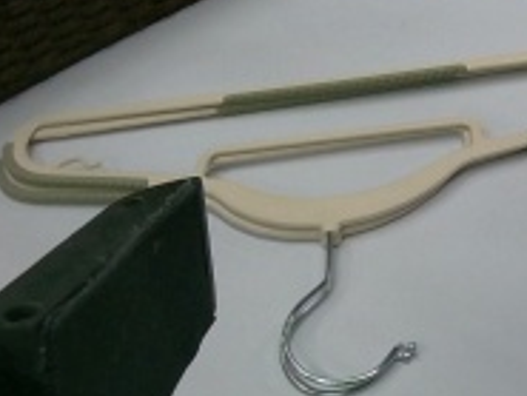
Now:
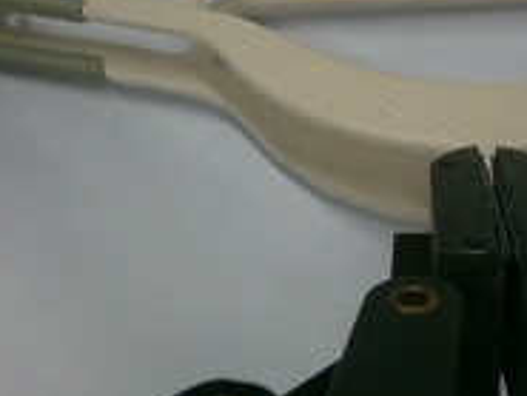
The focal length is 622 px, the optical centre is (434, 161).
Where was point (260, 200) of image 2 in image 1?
[223, 240]
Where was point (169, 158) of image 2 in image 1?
hidden
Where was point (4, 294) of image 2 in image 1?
hidden
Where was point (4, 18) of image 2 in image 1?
[88, 180]
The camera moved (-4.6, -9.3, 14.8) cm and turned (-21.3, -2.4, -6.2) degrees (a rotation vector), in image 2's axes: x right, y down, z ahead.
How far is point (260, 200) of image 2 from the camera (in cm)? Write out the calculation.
In image 1: (223, 240)
Lens distortion: small
With the camera's turn undone = (223, 240) rotated by (21.3, 2.4, 6.2) degrees = (252, -17)
Parallax in y = -17 - 200 = -217 px
Pixels from centre = -17 - 161 = -178 px
Depth = (focal length * move down - pixels from centre * move ahead) / parallax = (622 * (-9.3) - (-178) * 14.8) / (-217) = (-5784.6 - (-2634.4)) / (-217) = -3150.2 / (-217) = 14.5 cm
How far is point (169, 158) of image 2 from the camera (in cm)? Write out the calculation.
In image 1: hidden, so can't triangulate
Depth ~ 15.6 cm
